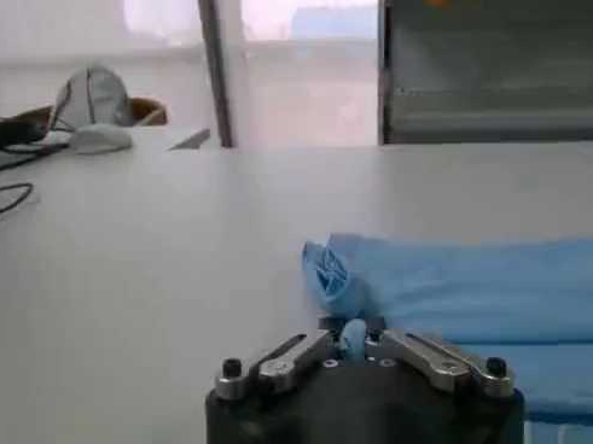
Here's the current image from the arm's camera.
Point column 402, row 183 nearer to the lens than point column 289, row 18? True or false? true
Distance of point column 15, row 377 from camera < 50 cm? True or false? true
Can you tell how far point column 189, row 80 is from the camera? 179 cm
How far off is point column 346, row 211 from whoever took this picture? 38 cm
